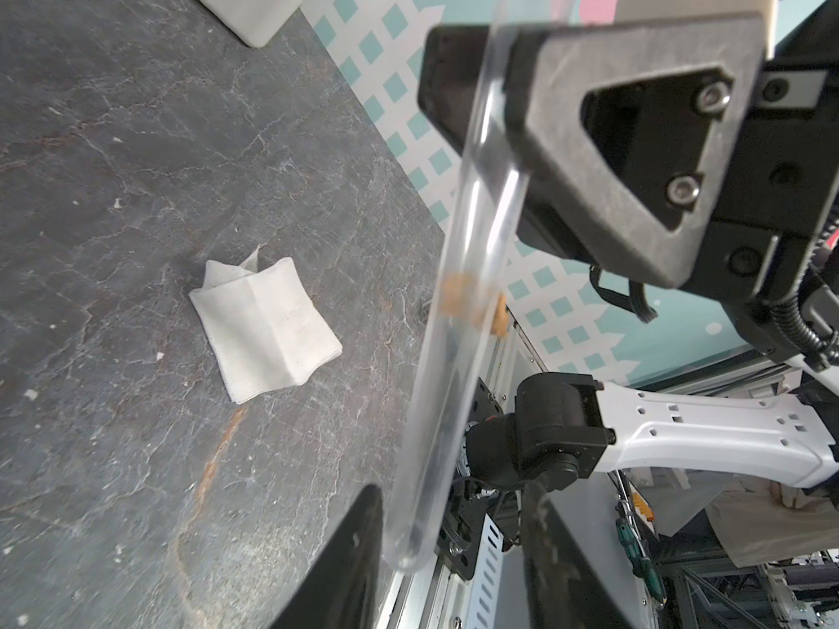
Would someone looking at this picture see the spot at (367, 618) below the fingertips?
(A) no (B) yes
(B) yes
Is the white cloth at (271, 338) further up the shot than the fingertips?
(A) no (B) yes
(B) yes
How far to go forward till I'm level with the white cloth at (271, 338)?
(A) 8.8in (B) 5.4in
(B) 5.4in
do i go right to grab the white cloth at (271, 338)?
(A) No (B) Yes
(A) No
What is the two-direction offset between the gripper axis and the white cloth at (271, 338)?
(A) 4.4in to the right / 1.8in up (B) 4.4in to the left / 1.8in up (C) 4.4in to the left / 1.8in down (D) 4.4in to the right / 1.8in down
(C) 4.4in to the left / 1.8in down
